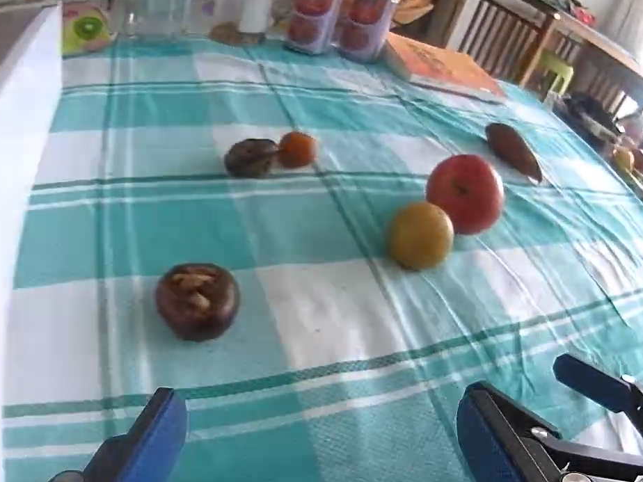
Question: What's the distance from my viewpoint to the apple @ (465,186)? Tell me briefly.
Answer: It's roughly 12.5 in from the lens.

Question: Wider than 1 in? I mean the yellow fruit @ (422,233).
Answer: Yes

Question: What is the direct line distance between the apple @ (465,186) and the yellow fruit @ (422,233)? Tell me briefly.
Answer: About 2.8 in apart.

